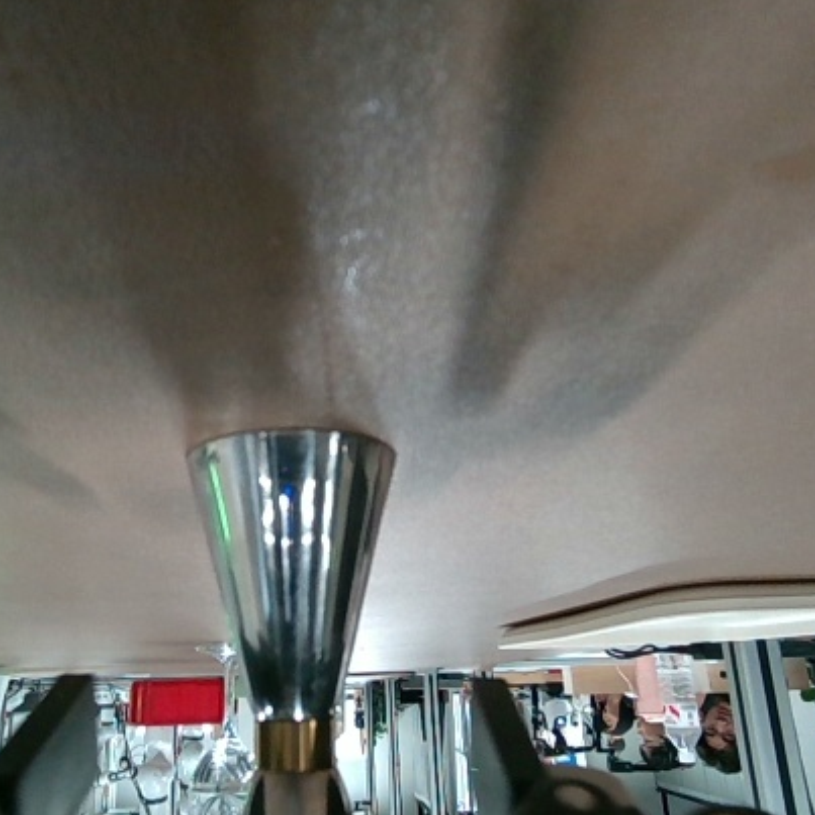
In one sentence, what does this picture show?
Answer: It shows an upside-down, close-up view of a shiny cone-shaped object on a pale table between two dark gripper fingers, with a busy room behind it.
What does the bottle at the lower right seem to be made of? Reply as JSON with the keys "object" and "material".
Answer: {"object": "bottle", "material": "clear plastic"}
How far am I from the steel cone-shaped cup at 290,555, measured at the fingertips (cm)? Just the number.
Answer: 5
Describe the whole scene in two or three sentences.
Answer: The view is upside down, with a pale tabletop filling most of the frame and a shiny cone-shaped object with a gold-coloured band between two dark gripper fingers. Along the bottom is a cluttered room with a red object, a clear plastic bottle and metal framing. A few people can be seen in the background at the lower right.
